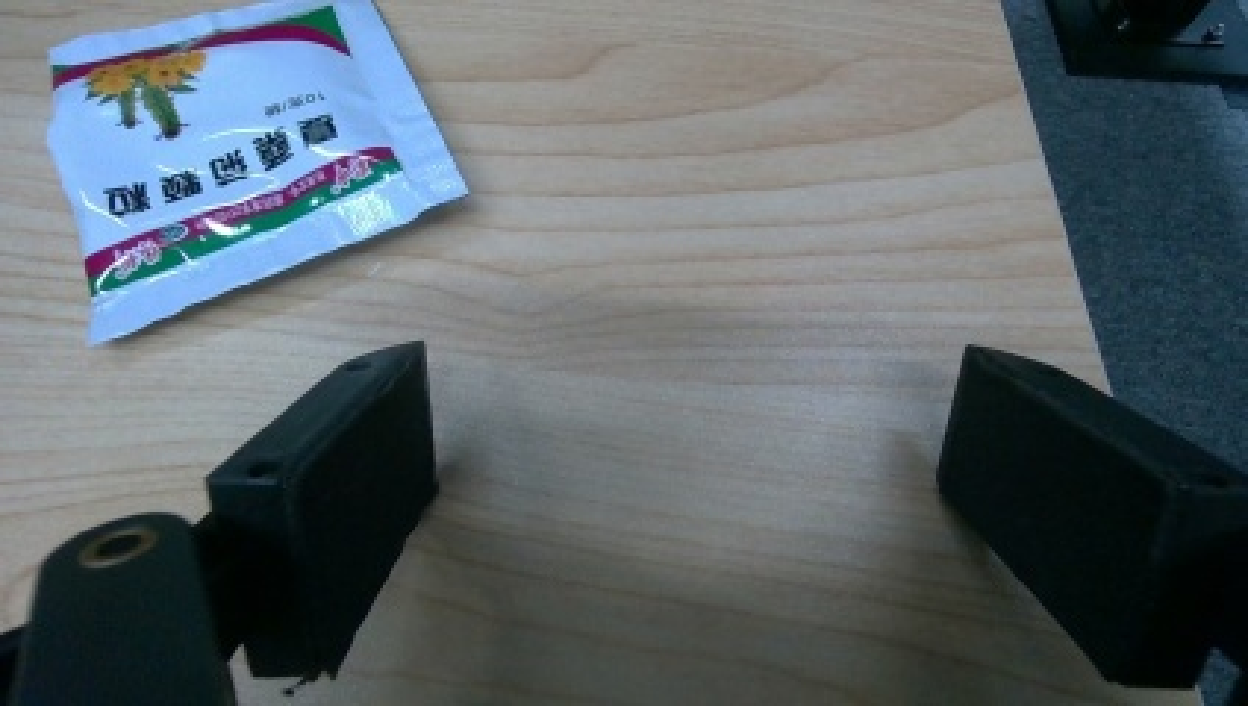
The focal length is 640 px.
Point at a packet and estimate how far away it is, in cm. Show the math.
Pixel: (248, 148)
Edge pixels: (69, 200), (405, 66)
Size in the image = sqrt((405 - 69)**2 + (200 - 66)**2) = 362 px
Real size ~ 6.9 cm
Distance = focal length * real size / size in the image = 640 * 6.9 / 362 = 12.2 cm
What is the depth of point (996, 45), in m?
0.152
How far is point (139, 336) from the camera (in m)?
0.115
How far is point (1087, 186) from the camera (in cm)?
98.8
